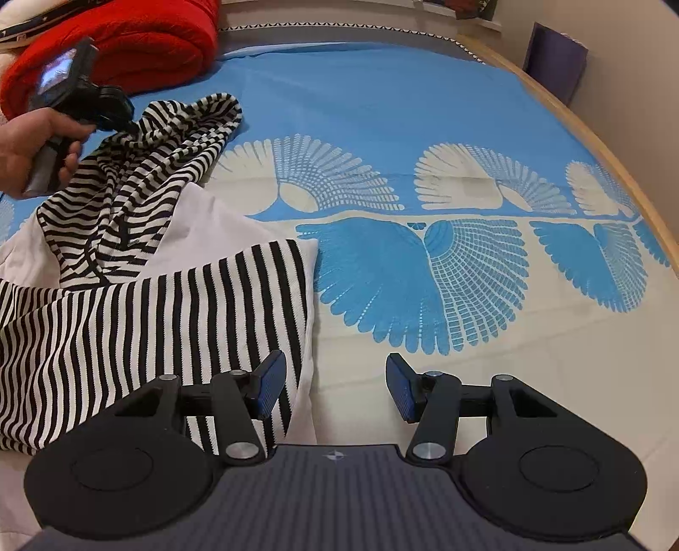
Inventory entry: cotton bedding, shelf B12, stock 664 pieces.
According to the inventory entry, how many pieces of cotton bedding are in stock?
664 pieces
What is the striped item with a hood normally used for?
Wearing on the upper body
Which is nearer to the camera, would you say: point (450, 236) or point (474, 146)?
point (450, 236)
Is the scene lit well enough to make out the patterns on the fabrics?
Yes, the lighting is bright enough to see the fabric patterns clearly.
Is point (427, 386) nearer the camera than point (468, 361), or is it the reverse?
point (427, 386)
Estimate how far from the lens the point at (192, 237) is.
30.3 cm
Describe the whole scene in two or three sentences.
A black-and-white striped hooded top with pale sleeves lies on a bed covered by a blue and cream sheet with fan-shaped patterns. A hand at the left holds a dark device over the hood, and a puffy red bundle sits at the top left. Two dark gripper fingers reach in from the bottom edge.
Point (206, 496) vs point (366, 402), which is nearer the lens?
point (206, 496)
